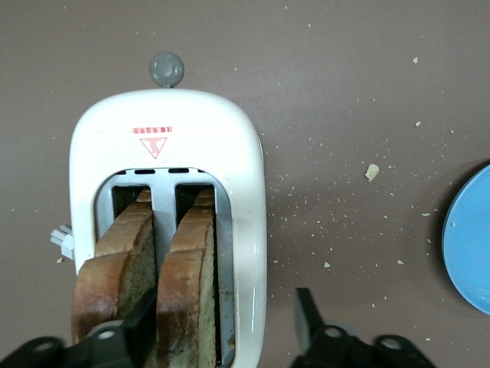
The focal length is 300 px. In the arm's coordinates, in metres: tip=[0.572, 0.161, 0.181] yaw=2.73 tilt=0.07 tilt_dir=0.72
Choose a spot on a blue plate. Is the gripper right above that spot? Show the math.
Blue plate: pixel (467, 225)
Spot straight below the gripper: (233, 276)
Error right in the picture ≈ 0.262 m
Error up in the picture ≈ -0.016 m (measured parallel to the ground, though from here the point appears above the landing spot)
Picture right, in the arm's axes = (cos(yaw), sin(yaw)) = (cos(2.73), sin(2.73)) = (-0.916, 0.400)
Picture up, in the arm's axes = (-sin(yaw), cos(yaw)) = (-0.400, -0.916)
Move = error right × picture right + error up × picture up = 0.262 × (-0.916, 0.400) + (-0.016) × (-0.400, -0.916) = (-0.234, 0.119) m
New position = tip + move = (0.572, 0.161) + (-0.234, 0.119) = (0.338, 0.280) m
Distance to move = √((-0.234)² + 0.119²) = 0.263 m
Lined up (within 0.02 m)? 0.263 ≥ 0.02, so no
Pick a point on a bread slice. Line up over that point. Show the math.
Bread slice: pixel (186, 329)
Spot straight below the gripper: (233, 276)
Error right in the picture ≈ -0.015 m
Error up in the picture ≈ 0.007 m (measured parallel to the ground, though from here the point appears below the landing spot)
Picture right, in the arm's axes = (cos(yaw), sin(yaw)) = (cos(2.73), sin(2.73)) = (-0.916, 0.400)
Picture up, in the arm's axes = (-sin(yaw), cos(yaw)) = (-0.400, -0.916)
Move = error right × picture right + error up × picture up = -0.015 × (-0.916, 0.400) + 0.007 × (-0.400, -0.916) = (0.011, -0.012) m
New position = tip + move = (0.572, 0.161) + (0.011, -0.012) = (0.583, 0.149) m
Distance to move = √(0.011² + (-0.012)²) = 0.016 m
Lined up already (within 0.02 m)? 0.016 < 0.02, so yes
